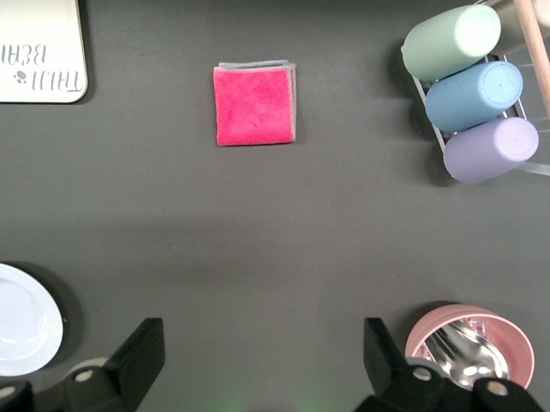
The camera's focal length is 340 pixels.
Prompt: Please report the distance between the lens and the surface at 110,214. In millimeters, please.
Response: around 581 mm

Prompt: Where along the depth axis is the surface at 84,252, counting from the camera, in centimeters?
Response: around 59.8 cm

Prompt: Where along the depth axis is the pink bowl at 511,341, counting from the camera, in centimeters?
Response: around 53.8 cm

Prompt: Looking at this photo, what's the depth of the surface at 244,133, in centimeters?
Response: around 52.4 cm

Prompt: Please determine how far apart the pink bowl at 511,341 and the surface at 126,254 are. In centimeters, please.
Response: around 65.7 cm

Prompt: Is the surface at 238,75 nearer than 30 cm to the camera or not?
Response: no

